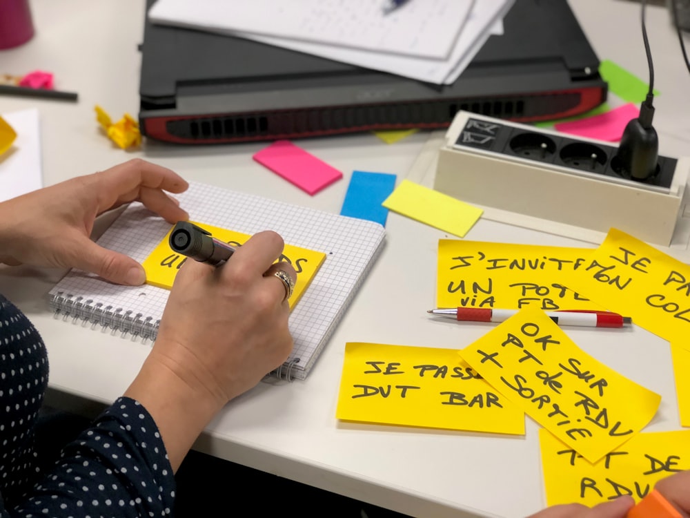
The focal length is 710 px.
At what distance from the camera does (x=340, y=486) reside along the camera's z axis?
21.9 inches

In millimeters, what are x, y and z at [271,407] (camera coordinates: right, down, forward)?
(-62, 125, 598)

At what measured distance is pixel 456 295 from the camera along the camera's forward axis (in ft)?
2.25

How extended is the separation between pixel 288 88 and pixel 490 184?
28 centimetres

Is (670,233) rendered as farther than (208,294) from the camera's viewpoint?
Yes

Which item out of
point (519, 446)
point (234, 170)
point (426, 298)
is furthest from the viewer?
point (234, 170)

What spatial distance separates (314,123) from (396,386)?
40 cm

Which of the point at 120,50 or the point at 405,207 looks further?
the point at 120,50

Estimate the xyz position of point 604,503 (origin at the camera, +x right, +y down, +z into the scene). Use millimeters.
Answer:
(183, 172, 500)

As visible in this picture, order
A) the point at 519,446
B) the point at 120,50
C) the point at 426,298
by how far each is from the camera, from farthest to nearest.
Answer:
the point at 120,50 → the point at 426,298 → the point at 519,446

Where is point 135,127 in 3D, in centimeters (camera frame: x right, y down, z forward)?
(-26, -16, 89)

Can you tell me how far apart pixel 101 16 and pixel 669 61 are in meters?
0.86

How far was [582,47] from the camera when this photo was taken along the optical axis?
2.95 ft

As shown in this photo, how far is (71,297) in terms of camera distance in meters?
0.67

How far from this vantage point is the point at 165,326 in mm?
609

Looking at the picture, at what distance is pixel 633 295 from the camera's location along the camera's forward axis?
681 millimetres

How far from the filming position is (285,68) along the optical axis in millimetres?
893

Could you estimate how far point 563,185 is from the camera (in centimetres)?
75

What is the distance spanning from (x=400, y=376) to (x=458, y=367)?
5 centimetres

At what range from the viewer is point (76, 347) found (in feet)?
2.12

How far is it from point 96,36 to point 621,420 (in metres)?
0.92

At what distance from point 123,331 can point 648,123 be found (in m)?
0.56

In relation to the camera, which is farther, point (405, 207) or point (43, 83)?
point (43, 83)
